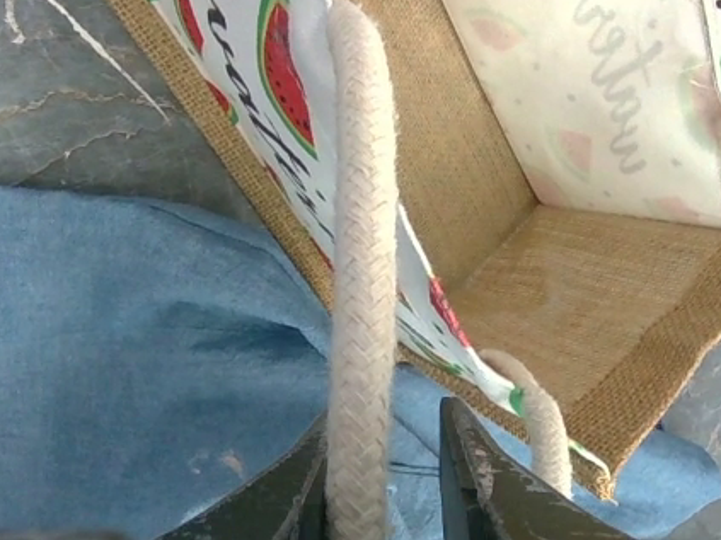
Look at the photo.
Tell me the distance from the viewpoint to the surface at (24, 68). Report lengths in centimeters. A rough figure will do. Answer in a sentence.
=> The distance between the lens and the surface at (24, 68) is 24 centimeters.
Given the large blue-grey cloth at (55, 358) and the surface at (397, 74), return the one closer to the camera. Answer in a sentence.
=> Looking at the large blue-grey cloth at (55, 358) and the surface at (397, 74), what sits nearer the lens is the large blue-grey cloth at (55, 358).
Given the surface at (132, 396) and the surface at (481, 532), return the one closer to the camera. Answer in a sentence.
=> When the surface at (132, 396) and the surface at (481, 532) are compared by distance to the camera, the closer is the surface at (481, 532).
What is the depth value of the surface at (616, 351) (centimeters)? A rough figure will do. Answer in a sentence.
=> Looking through the camera, the surface at (616, 351) is about 25 centimeters away.
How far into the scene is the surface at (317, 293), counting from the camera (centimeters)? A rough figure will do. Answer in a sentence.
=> The estimated depth of the surface at (317, 293) from the camera is 28 centimeters.
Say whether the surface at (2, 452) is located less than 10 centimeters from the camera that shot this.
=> No.
